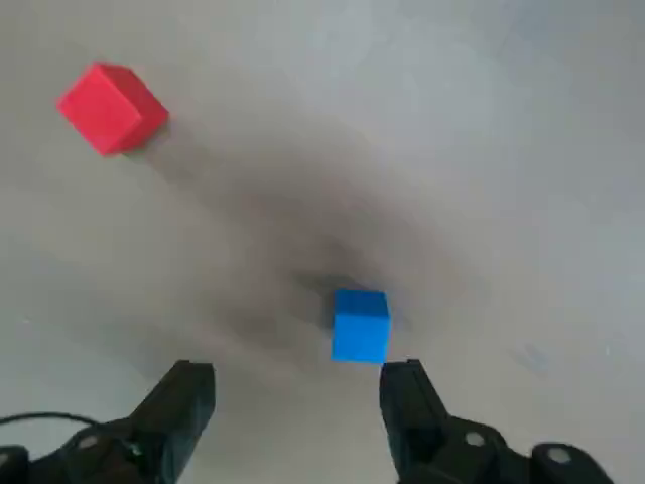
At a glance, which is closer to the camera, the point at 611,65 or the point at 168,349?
the point at 611,65

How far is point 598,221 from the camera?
255 millimetres

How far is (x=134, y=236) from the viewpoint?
0.271 meters

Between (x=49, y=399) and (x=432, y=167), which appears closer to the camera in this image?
(x=432, y=167)

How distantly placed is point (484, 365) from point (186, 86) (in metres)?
0.285

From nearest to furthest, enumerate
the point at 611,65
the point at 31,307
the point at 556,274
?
the point at 611,65
the point at 556,274
the point at 31,307

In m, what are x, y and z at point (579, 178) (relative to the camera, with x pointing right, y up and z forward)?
(0.162, 0.043, 0.246)

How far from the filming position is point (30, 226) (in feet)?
0.892

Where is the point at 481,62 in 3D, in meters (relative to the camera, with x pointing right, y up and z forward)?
(0.091, 0.108, 0.226)

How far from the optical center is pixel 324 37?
0.737ft

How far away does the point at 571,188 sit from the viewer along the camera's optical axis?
0.248m

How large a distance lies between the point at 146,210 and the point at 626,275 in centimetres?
33.3

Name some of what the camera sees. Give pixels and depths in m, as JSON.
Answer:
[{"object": "red magnetic block", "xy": [111, 107], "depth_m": 0.202}, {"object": "blue magnetic block", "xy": [360, 324], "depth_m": 0.245}]

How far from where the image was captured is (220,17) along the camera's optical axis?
8.79 inches

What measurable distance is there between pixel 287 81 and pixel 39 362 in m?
0.294

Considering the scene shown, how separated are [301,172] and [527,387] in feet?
0.783

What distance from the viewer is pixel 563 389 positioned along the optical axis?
0.301 meters

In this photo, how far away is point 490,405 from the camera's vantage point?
308mm
